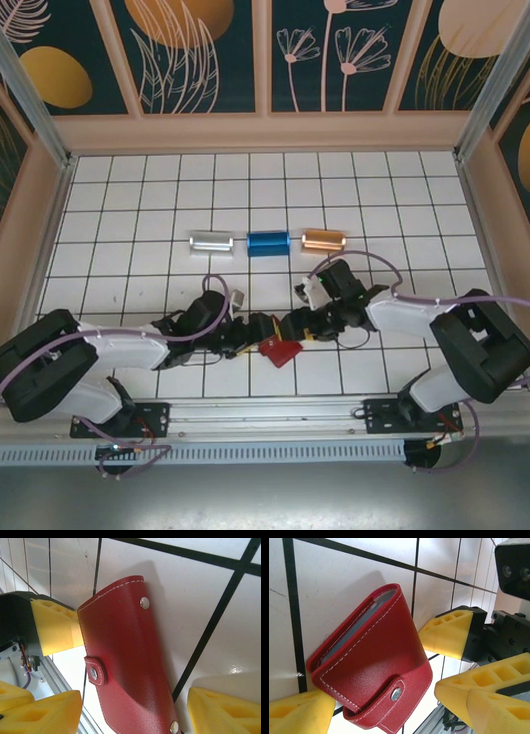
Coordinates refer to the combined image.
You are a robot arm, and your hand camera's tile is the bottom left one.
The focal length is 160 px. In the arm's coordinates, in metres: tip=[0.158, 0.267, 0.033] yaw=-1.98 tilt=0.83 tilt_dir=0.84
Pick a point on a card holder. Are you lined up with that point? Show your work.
Card holder: pixel (126, 664)
Spot straight below the gripper: (136, 695)
Offset right in the image ~ -0.008 m
Offset up in the image ~ 0.017 m
Image right, in the arm's axes = (cos(yaw), sin(yaw)) = (cos(-1.98), sin(-1.98)) = (-0.398, -0.917)
Image up, in the arm's axes = (-sin(yaw), cos(yaw)) = (0.917, -0.398)
Move = offset right * image right + offset up * image up = -0.008 * (-0.398, -0.917) + 0.017 * (0.917, -0.398) = (0.019, 0.001) m
New position = tip + move = (0.158, 0.267) + (0.019, 0.001) = (0.177, 0.268) m
Distance to move = sqrt(0.019**2 + 0.001**2) = 0.019 m
Lined up (within 0.02 m)? 0.019 < 0.02, so yes
